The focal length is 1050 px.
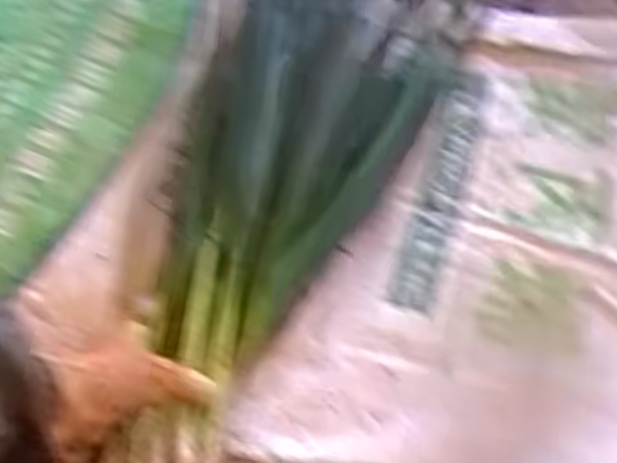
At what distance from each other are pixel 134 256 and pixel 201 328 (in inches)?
3.46

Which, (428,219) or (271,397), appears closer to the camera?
(271,397)

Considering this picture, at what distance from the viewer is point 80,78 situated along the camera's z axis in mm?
869

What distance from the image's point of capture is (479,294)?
840 mm

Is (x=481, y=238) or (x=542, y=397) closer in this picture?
(x=542, y=397)

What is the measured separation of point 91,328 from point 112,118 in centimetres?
18.7

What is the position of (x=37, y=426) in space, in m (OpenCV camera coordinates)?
(-0.151, 0.109, 0.589)

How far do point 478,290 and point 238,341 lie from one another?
199 mm

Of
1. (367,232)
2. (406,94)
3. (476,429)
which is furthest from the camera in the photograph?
(406,94)

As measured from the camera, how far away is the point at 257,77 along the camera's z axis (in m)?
0.900

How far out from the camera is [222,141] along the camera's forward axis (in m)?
0.854

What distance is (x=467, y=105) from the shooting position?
947 millimetres

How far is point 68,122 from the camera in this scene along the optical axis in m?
0.841

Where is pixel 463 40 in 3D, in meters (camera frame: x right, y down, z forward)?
(0.147, -0.182, 0.991)

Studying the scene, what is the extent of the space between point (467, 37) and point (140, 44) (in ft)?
1.022

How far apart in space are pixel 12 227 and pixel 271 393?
0.229 m

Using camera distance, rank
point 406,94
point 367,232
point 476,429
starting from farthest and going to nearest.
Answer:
point 406,94
point 367,232
point 476,429

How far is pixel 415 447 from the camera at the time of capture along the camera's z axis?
74.6 centimetres

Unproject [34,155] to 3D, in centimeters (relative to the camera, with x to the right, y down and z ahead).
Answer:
(-21.4, -6.0, 81.4)

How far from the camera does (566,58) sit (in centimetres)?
100.2

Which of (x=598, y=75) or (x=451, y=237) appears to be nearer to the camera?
(x=451, y=237)

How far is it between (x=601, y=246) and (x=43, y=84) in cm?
47.6

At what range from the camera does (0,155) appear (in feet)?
2.655
